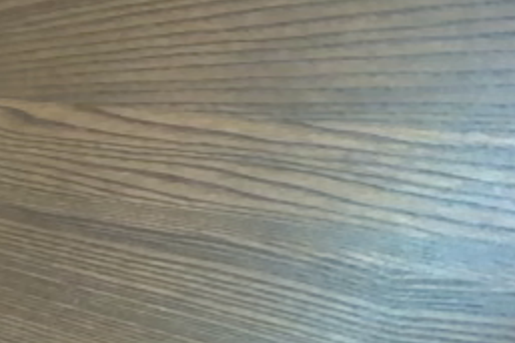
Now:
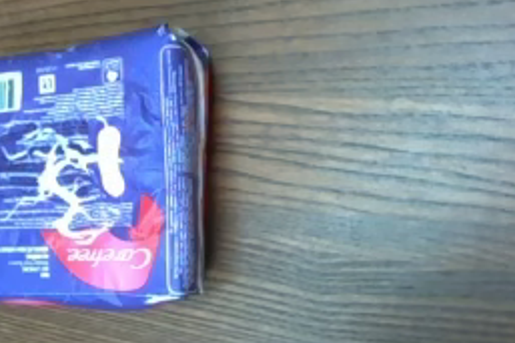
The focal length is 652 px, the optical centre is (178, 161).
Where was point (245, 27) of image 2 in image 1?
[332, 62]
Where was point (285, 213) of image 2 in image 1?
[361, 231]
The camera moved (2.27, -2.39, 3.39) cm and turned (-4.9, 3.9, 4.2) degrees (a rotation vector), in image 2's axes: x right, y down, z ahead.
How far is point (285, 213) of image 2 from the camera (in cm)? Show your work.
In image 1: (361, 231)
Lens distortion: small
Corrected for the turn = (361, 231) rotated by (4.9, -3.9, -4.2) degrees = (316, 163)
Disparity in y = 163 - 213 = -50 px
Pixels from centre = 163 - 161 = 2 px
Depth = (focal length * move down - pixels from centre * move ahead) / disparity = (652 * (-2.39) - 2 * 3.39) / (-50) = (-1558.28 - 6.78) / (-50) = -1565.06 / (-50) = 31.3 cm
